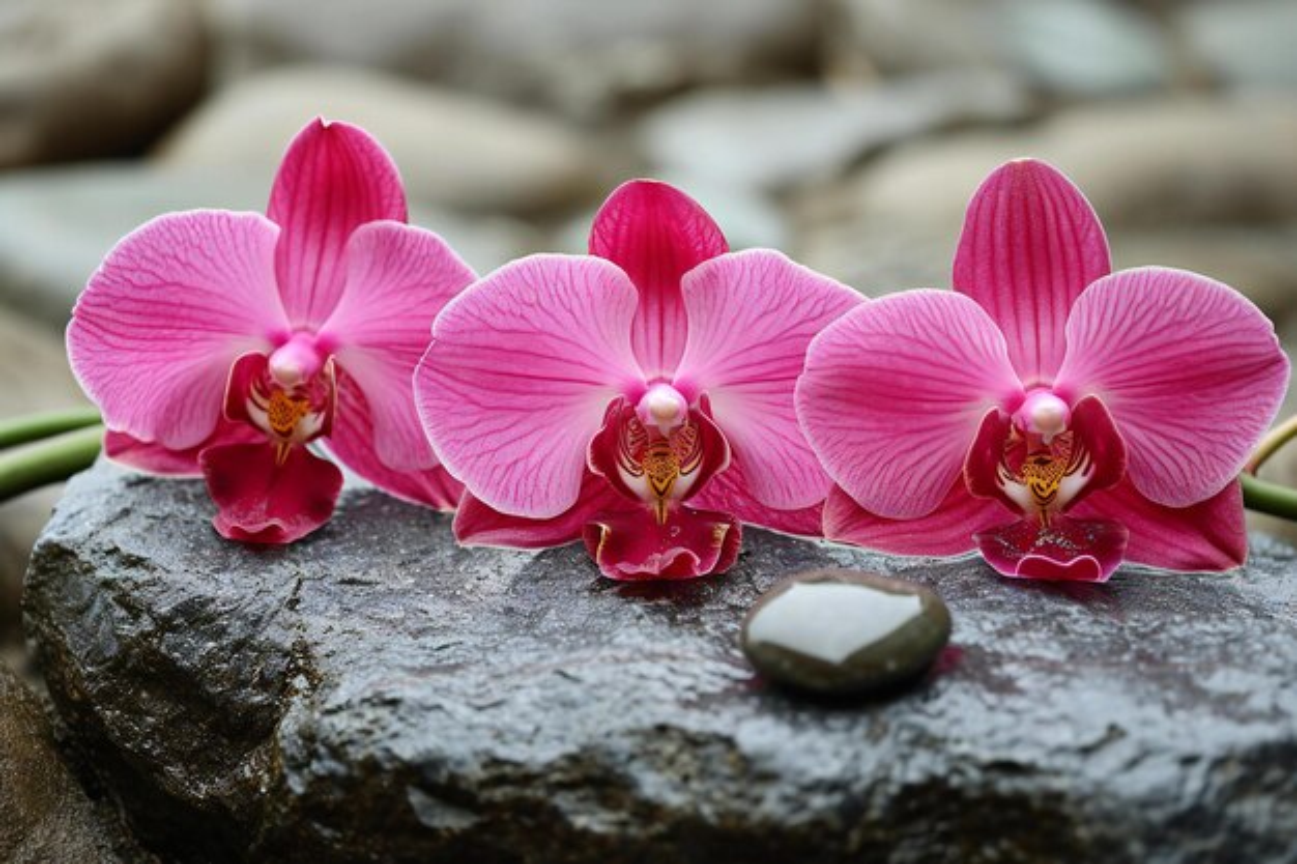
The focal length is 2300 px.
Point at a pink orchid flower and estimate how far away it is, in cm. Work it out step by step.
Pixel: (1043, 400)
Edges: (798, 400), (1279, 400)
Size in the image = 1279 − 798 = 481 px
Physical size ≈ 9.2 cm
Depth = focal length × physical size ÷ size in the image = 2300 × 9.2 ÷ 481 = 44.0 cm
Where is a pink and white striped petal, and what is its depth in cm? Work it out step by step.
Pixel: (529, 378)
Edges: (479, 496), (581, 255)
Size in the image = √((581 − 479)² + (496 − 255)²) = 262 px
Physical size ≈ 5.1 cm
Depth = focal length × physical size ÷ size in the image = 2300 × 5.1 ÷ 262 = 44.8 cm
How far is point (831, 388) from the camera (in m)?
0.44
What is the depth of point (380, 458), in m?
0.47
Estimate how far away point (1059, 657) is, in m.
0.42
